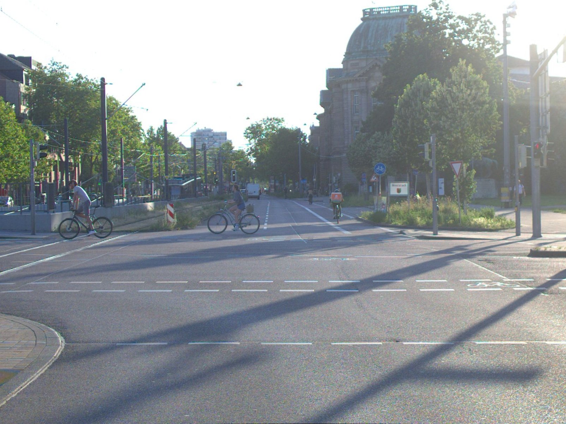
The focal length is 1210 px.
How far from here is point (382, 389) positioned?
9289 mm

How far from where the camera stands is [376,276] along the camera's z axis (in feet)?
69.0

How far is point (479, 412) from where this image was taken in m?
8.42

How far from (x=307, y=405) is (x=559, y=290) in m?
10.2

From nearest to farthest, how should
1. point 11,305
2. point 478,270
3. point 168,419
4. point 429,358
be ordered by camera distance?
point 168,419
point 429,358
point 11,305
point 478,270

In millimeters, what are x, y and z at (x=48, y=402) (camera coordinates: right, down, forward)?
(-1691, 1371, 8775)

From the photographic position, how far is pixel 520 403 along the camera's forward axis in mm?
8795

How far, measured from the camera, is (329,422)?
26.3 ft

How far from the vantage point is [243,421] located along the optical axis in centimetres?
805

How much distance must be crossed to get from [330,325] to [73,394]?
4.89 metres

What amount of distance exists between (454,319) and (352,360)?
3.45m

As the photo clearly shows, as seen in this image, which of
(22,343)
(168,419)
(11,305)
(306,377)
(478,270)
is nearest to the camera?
(168,419)

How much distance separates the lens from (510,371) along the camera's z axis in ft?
33.7

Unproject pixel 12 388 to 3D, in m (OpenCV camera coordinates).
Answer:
(-2.08, 1.35, 9.38)

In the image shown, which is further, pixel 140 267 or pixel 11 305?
pixel 140 267

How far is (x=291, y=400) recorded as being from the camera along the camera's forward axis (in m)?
8.81

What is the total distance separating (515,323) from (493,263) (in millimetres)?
10709

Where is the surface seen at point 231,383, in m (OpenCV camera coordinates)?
(-0.41, 1.35, 9.63)

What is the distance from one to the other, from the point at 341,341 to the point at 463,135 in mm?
43816

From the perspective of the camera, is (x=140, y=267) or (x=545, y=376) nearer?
(x=545, y=376)

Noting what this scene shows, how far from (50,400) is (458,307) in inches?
309

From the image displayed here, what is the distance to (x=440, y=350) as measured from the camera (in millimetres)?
11559

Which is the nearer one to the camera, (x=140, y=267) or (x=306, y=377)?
(x=306, y=377)
